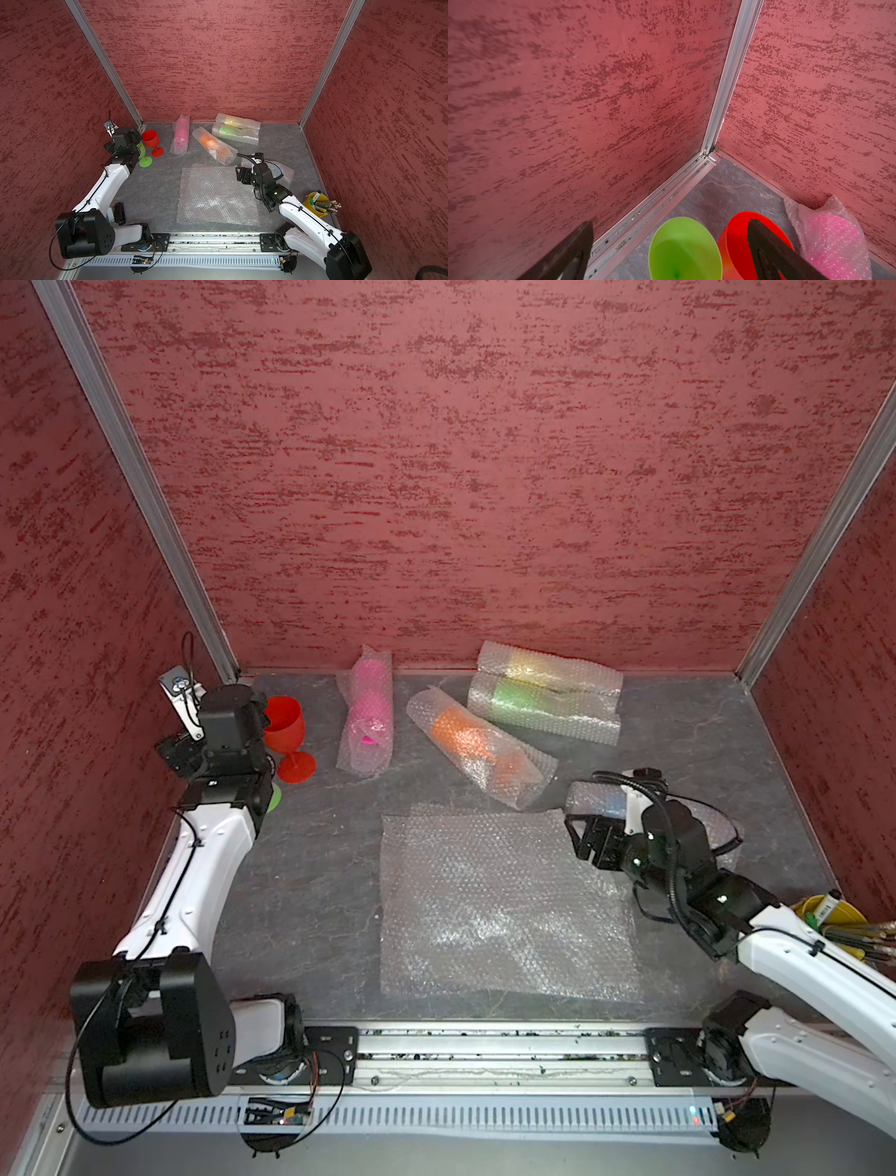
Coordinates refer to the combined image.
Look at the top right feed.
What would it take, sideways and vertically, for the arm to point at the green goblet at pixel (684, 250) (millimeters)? Needs 22 mm right and 162 mm down to point at the green goblet at pixel (684, 250).
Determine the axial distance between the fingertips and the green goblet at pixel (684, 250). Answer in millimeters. Still 80 mm.
